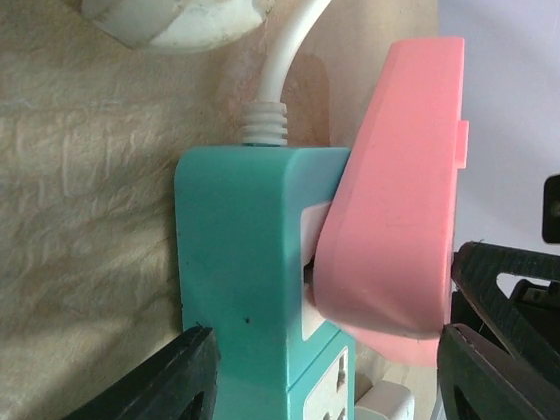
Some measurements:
**Question:** Along the approach vector, what's the offset from the TCP to the teal power strip at <247, 201>? Measure in millimeters. Number only.
**Answer:** 8

**Question:** What's the camera's distance to the white adapter at <158, 9>? Measure in millimeters. Number only.
**Answer:** 68

**Question:** Please state the horizontal and vertical adjustment that aligns the gripper's axis with the white adapter at <158, 9>. Measure in millimeters.
**Answer:** left 30 and up 74

**Question:** How far sideways must you move the gripper to be aligned with the teal power strip at <247, 201>? Measure in millimeters.
**Answer:** left 18

